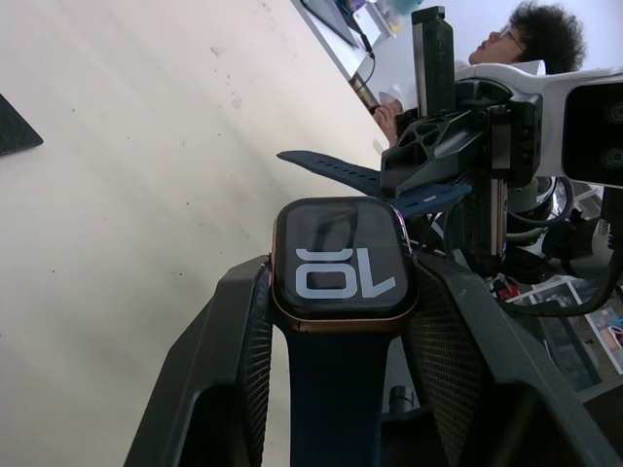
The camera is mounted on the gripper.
1. What's the distance from my viewpoint to the watch at (338, 259), in inches?
3.6
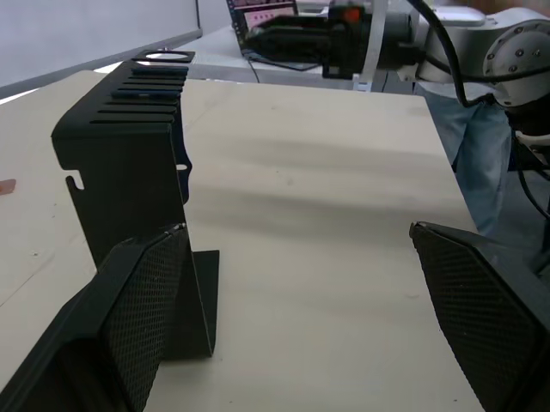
2. What's the distance from my viewpoint to the stand at (130, 163), in inches?
5.5
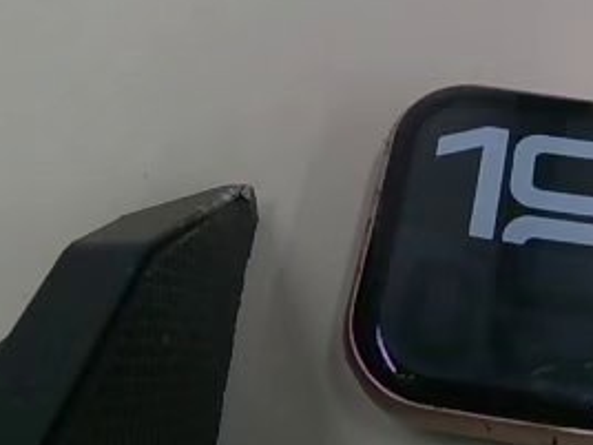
3. What's the distance from my viewpoint to point (463, 5), in inches?
4.7
